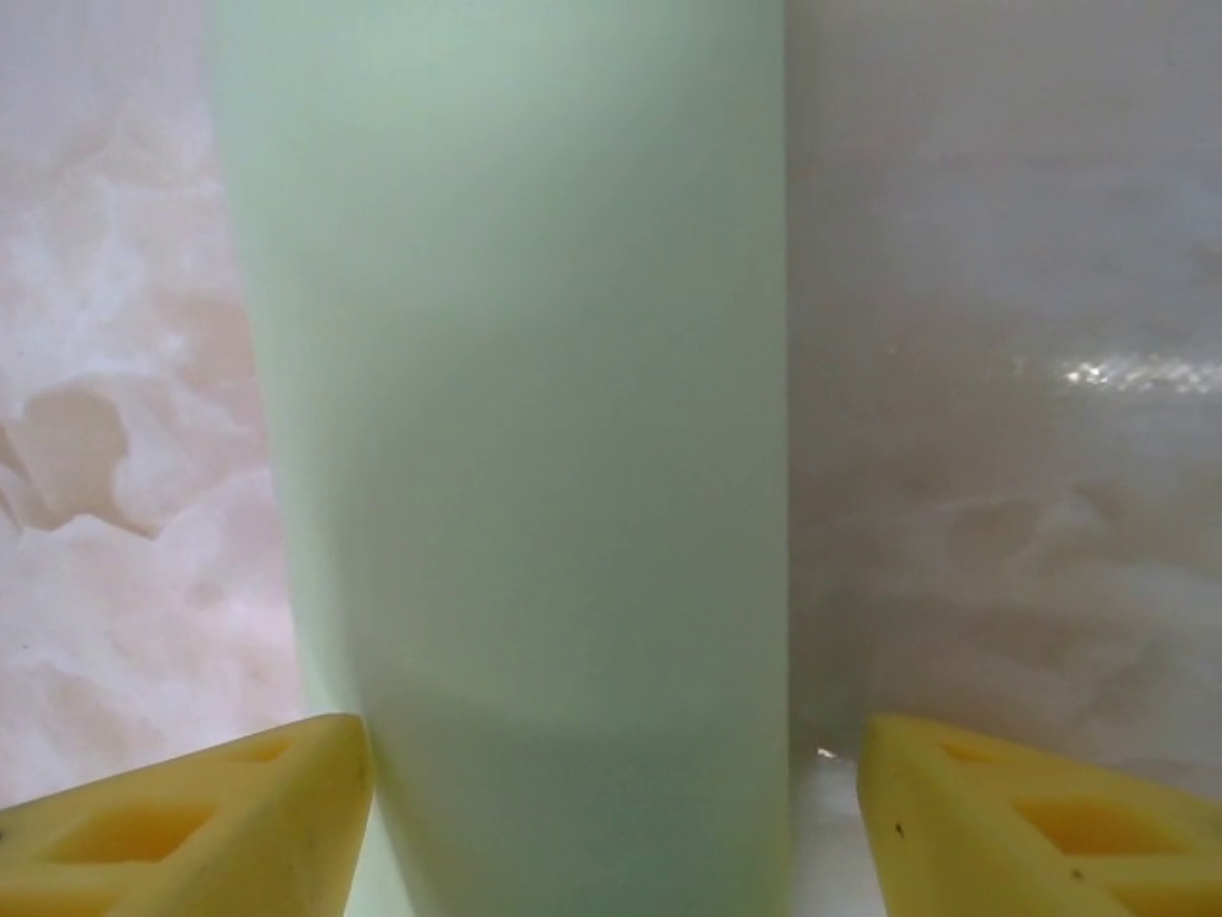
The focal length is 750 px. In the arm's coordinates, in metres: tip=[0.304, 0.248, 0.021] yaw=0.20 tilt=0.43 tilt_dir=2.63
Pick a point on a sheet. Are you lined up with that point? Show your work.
Sheet: pixel (516, 423)
Spot straight below the gripper: (616, 750)
Offset right in the image ≈ -0.010 m
Offset up in the image ≈ 0.041 m
Image right, in the arm's axes = (cos(yaw), sin(yaw)) = (cos(0.20), sin(0.20)) = (0.980, 0.199)
Image up, in the arm's axes = (-sin(yaw), cos(yaw)) = (-0.199, 0.980)
Move = offset right × image right + offset up × image up = -0.010 × (0.980, 0.199) + 0.041 × (-0.199, 0.980) = (-0.018, 0.038) m
New position = tip + move = (0.304, 0.248) + (-0.018, 0.038) = (0.286, 0.286) m
Distance to move = √((-0.018)² + 0.038²) = 0.042 m
Lined up (within 0.02 m)? 0.042 ≥ 0.02, so no
